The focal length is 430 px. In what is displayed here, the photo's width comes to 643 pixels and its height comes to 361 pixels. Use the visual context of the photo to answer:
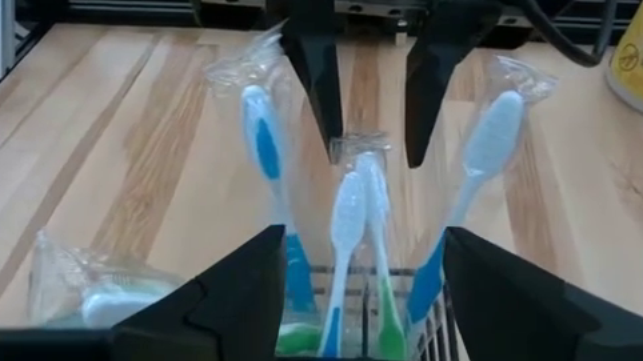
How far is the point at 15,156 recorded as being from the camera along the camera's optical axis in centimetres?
38.1

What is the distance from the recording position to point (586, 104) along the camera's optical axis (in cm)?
40.3

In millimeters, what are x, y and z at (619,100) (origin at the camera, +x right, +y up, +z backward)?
(284, 76, -405)

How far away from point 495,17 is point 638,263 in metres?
0.221

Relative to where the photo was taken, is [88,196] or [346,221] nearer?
[346,221]

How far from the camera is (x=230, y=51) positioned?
47.4cm

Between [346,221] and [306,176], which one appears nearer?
[346,221]

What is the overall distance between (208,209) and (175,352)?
300 millimetres

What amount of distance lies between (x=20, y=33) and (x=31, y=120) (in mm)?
149

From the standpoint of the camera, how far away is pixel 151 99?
0.426 m

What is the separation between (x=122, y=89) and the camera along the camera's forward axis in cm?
43.6

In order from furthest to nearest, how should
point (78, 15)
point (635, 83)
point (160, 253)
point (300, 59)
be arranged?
point (78, 15) → point (635, 83) → point (160, 253) → point (300, 59)

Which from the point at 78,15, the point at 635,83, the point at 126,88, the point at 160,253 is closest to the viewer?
the point at 160,253

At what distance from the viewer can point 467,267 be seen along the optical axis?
0.089 meters

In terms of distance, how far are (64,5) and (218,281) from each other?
57.2 centimetres

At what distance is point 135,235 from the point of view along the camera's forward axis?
32.7 centimetres

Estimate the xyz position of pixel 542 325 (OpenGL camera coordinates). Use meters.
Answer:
(0.033, -0.022, -0.065)

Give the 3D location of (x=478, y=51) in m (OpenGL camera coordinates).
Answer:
(0.170, 0.140, -0.462)

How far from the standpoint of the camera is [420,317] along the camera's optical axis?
18.3cm

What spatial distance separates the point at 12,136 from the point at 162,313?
0.427 metres

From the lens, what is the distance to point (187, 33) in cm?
49.6

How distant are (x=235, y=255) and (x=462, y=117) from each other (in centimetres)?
35.1

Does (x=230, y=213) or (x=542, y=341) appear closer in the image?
(x=542, y=341)
